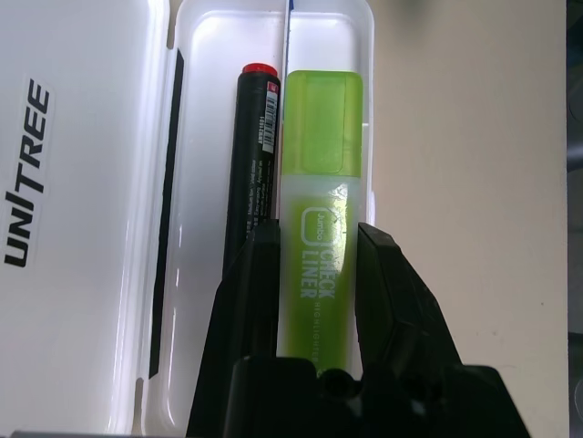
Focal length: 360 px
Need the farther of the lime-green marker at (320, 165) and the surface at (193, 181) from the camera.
the surface at (193, 181)

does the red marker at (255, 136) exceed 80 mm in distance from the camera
yes

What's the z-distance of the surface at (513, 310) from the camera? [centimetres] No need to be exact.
around 15 cm

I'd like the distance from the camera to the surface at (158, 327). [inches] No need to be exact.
around 6 in

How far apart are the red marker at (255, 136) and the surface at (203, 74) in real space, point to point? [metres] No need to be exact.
around 0.04 m

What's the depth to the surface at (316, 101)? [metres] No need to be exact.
around 0.11 m

